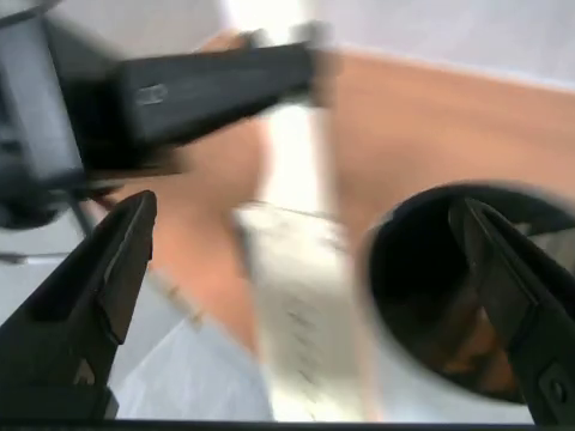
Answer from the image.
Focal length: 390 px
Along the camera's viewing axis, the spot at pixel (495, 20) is 23.0 in out.
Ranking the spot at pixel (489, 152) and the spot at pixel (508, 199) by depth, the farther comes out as the spot at pixel (489, 152).
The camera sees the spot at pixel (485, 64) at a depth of 25.2 in.
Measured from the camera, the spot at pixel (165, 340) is 54.9 in away.
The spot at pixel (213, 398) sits 49.4 in from the camera.
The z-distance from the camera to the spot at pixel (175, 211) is 24.3 in.
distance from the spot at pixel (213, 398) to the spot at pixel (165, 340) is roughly 11.0 in
